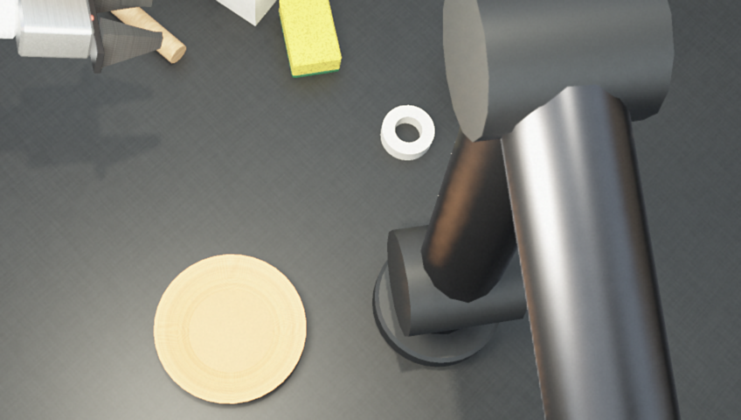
Tell me which of pixel (590, 3) and the sponge seen at (309, 37) is more distant from the lens.
In this photo, of pixel (590, 3) and the sponge seen at (309, 37), the more distant one is the sponge seen at (309, 37).
How far is the sponge seen at (309, 37) away from the plate seen at (230, 328)?
Taking depth into account, the sponge seen at (309, 37) and the plate seen at (230, 328) are 33.9 centimetres apart.
From pixel (297, 360), how far is pixel (590, 3)?
The distance of pixel (297, 360) from pixel (590, 3) is about 57.9 centimetres.
I'd like the distance from the camera to the plate seen at (230, 328).
The z-distance from the camera to the plate seen at (230, 328) is 108.8 centimetres.
Looking at this photo, what's the depth of pixel (267, 21)?
The depth of pixel (267, 21) is 120.8 centimetres.
I'd like the distance from the camera to pixel (266, 341).
The camera's distance to pixel (266, 341) comes out to 108.8 centimetres.
Please tell me whether pixel (50, 121) or pixel (484, 164) is farther from the camera.
Between pixel (50, 121) and pixel (484, 164), the object deeper in the scene is pixel (50, 121).
So how far away from us is pixel (251, 389) in this picture?
Pixel (251, 389) is at a depth of 105.7 centimetres.
